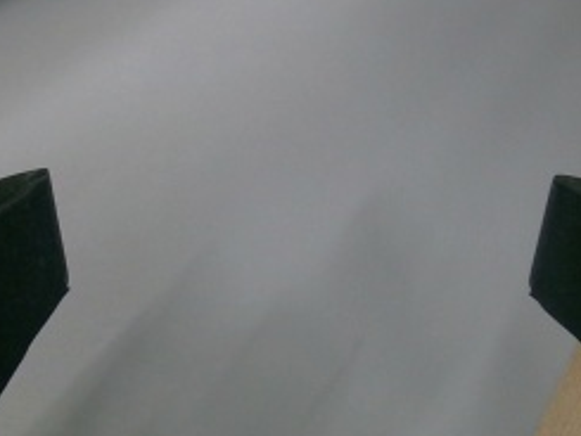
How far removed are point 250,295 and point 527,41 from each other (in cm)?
15.4

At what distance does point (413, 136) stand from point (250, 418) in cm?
10.3

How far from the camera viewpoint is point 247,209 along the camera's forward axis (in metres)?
0.149

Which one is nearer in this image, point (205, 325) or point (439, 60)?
point (205, 325)

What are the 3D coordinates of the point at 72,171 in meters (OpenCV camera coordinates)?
(-0.064, -0.014, 0.148)

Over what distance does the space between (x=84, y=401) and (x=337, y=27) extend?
0.153 meters

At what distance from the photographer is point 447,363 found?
0.134m

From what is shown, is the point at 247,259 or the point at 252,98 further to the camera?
the point at 252,98

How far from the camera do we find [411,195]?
16.0 cm

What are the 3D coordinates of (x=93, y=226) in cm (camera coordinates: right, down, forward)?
(-5.5, 0.2, 14.0)

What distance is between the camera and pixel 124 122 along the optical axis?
0.160 metres

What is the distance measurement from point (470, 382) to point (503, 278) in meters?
0.033

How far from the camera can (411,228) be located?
0.153 metres

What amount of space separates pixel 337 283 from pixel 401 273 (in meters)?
0.019

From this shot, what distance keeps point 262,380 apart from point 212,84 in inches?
3.89

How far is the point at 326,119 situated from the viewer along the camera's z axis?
17.1 cm

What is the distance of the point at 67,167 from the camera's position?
149 mm

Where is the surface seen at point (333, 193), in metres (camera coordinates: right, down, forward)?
(0.013, -0.008, 0.156)

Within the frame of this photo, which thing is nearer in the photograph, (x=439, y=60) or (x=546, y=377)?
(x=546, y=377)

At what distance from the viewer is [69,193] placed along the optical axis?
144 mm

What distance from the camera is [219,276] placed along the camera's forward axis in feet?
0.452

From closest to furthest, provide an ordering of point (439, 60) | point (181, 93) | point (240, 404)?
point (240, 404) → point (181, 93) → point (439, 60)

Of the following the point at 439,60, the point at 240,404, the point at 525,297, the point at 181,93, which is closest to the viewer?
the point at 240,404
